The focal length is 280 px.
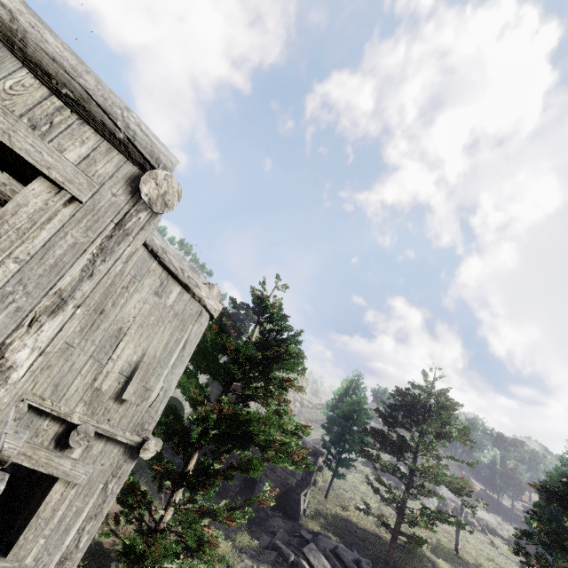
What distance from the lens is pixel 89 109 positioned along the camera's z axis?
8.29ft

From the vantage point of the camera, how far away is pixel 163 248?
519cm

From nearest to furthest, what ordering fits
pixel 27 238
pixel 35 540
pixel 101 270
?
pixel 27 238
pixel 101 270
pixel 35 540

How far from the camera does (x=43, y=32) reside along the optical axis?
233 centimetres

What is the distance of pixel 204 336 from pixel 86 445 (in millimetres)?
3541

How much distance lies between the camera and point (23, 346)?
6.91ft

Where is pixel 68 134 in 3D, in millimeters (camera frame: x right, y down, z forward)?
(-1866, -1297, 2463)

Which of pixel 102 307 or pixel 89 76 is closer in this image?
pixel 89 76

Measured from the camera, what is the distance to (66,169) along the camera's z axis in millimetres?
2342

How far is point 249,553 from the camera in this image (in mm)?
12977

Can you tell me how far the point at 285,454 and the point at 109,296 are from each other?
549cm

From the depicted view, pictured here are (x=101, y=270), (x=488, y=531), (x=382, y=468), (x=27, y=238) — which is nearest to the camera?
(x=27, y=238)

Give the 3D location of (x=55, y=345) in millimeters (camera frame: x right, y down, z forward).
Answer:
(-1855, 501, 2305)

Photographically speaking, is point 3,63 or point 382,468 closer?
point 3,63

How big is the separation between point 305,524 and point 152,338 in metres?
18.7

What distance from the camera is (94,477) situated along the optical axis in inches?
170

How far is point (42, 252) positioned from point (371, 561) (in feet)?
68.2

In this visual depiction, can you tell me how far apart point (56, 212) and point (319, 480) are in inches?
1275

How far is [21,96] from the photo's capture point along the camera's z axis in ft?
7.45

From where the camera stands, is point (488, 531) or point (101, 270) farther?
point (488, 531)

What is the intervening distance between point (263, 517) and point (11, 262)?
18.7 m

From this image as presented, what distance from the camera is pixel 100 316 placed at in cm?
447

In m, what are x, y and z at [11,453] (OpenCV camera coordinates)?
(-2.54, 1.58, 2.65)
